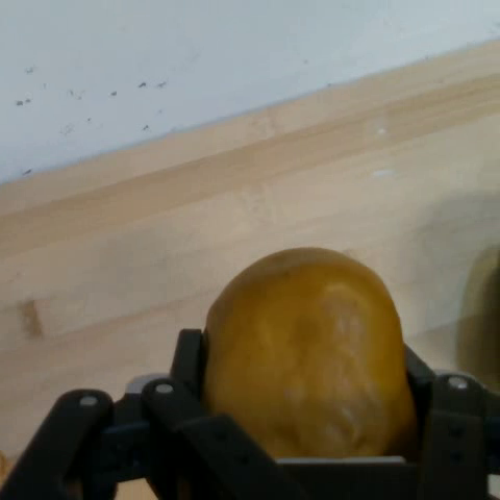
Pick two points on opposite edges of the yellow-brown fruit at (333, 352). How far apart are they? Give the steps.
Actual size ≈ 4.7 cm
Opposite edges: (206, 354), (404, 351)
Size in pixels = √((404 − 206)² + (354 − 351)²) = 198 px
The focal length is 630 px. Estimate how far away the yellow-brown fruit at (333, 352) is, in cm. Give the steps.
Depth = focal length × actual size / size in pixels = 630 × 4.7 / 198 = 15.0 cm
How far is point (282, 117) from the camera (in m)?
0.344
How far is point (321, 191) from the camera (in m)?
0.323
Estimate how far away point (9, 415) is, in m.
0.288
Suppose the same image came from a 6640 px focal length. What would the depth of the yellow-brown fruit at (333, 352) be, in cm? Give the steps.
Depth = focal length × actual size / size in pixels = 6640 × 4.7 / 198 = 157.6 cm
